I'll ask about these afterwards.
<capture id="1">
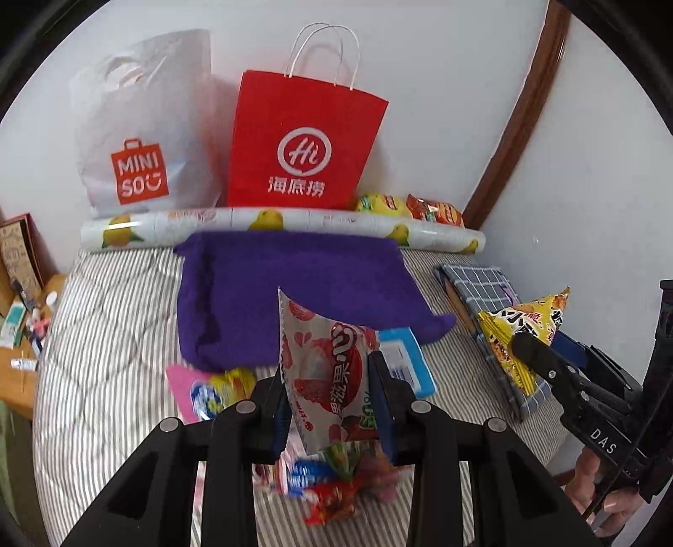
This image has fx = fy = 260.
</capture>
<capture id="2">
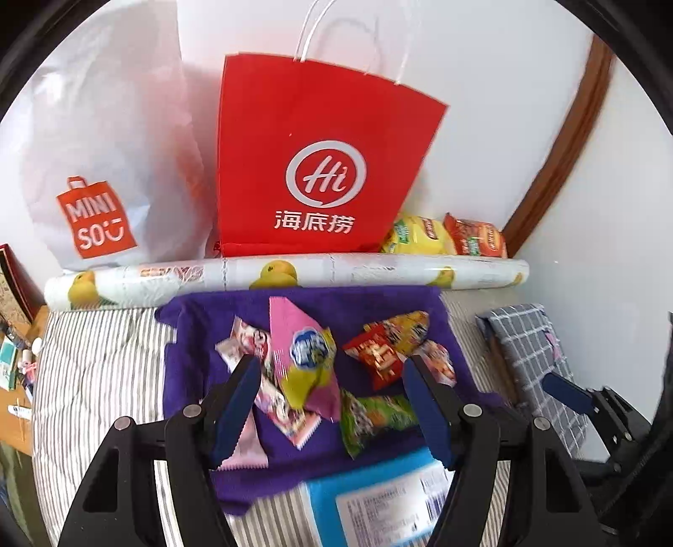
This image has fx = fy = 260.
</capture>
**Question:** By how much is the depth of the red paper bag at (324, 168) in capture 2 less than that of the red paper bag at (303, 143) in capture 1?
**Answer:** 10.2 centimeters

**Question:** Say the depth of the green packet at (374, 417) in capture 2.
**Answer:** ~21.5 centimeters

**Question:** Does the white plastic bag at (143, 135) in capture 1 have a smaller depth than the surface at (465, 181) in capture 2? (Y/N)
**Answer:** Y

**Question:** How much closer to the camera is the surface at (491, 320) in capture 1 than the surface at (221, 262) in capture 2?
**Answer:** 10.9 centimeters

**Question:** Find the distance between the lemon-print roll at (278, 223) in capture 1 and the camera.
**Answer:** ~38.4 centimeters

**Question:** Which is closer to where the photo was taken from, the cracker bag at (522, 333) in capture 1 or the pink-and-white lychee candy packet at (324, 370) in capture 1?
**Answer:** the pink-and-white lychee candy packet

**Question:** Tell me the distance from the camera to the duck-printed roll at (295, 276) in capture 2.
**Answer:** ~28.6 centimeters

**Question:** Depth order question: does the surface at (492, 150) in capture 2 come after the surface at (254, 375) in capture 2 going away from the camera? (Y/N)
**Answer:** Y

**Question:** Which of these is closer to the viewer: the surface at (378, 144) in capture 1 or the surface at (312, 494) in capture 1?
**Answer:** the surface at (312, 494) in capture 1

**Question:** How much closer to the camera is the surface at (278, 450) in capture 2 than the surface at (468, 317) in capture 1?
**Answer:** 21.5 centimeters

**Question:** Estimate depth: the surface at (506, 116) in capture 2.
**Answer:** ~32.5 centimeters

